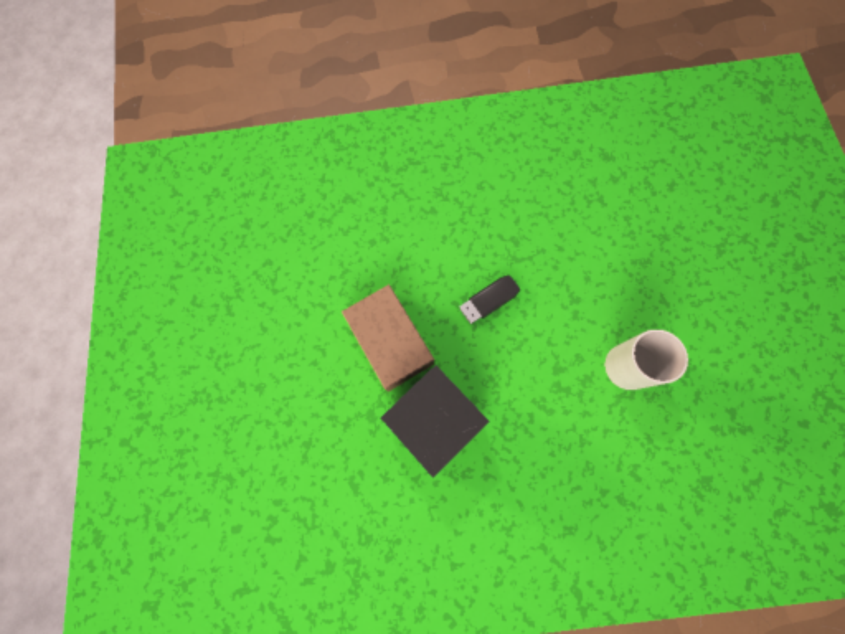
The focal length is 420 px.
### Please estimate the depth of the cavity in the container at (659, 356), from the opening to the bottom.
Approx. 0.03 m

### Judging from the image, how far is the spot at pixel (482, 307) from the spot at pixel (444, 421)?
Approx. 0.09 m

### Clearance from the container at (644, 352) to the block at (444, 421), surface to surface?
Approx. 0.09 m

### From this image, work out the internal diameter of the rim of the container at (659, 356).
Approx. 0.03 m

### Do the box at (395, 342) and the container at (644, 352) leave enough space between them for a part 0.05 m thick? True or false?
True

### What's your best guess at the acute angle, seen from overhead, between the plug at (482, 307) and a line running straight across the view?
Approx. 34 degrees

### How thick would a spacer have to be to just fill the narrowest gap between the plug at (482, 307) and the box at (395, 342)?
Approx. 0.03 m

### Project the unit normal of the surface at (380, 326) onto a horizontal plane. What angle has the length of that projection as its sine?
Approx. 0 degrees

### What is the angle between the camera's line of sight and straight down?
Approx. 15 degrees

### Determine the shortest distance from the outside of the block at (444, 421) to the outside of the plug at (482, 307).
Approx. 0.04 m

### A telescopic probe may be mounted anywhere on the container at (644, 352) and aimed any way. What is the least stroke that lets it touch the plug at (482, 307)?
Approx. 0.07 m

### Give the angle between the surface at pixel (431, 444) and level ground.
Approx. 0 degrees

